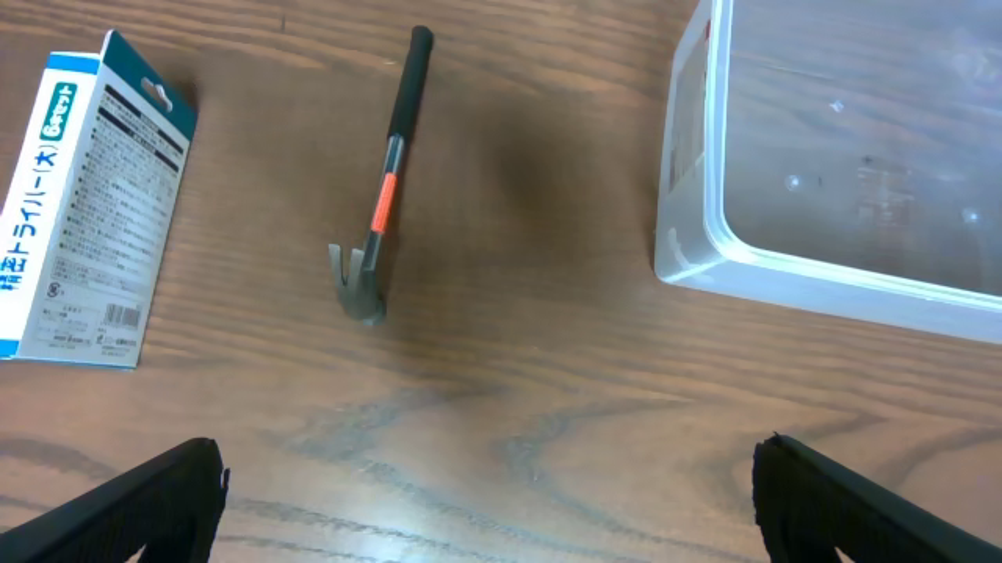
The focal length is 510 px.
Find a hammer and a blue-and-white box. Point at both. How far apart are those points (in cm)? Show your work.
Hammer: at (387, 183), depth ≈ 27.1 cm
Blue-and-white box: at (86, 204), depth ≈ 22.0 cm
Gap in the image plane ≈ 12.2 cm
Depth gap = 27.1 - 22.0 = 5.1 cm
Total distance = √(gap in the image plane² + depth gap²) = √(12.2² + 5.1²) = 13.2 cm
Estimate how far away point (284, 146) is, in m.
0.298
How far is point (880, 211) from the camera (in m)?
0.319
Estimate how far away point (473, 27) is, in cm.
32.5
